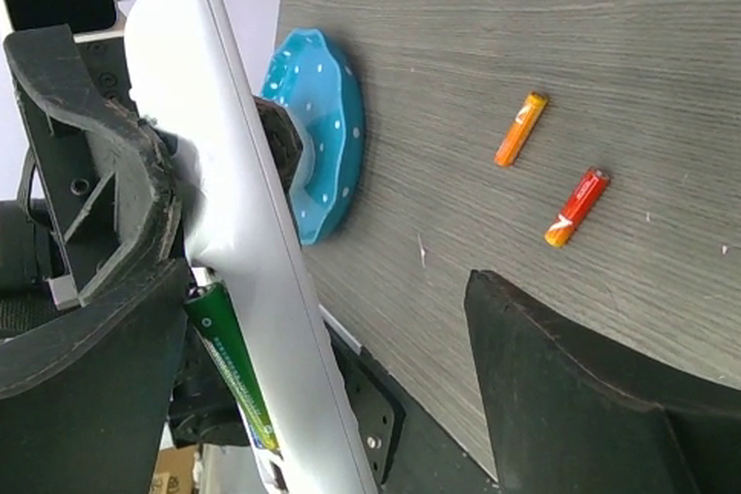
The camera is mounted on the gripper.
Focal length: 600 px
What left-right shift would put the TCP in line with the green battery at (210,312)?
Left: 2.7 centimetres.

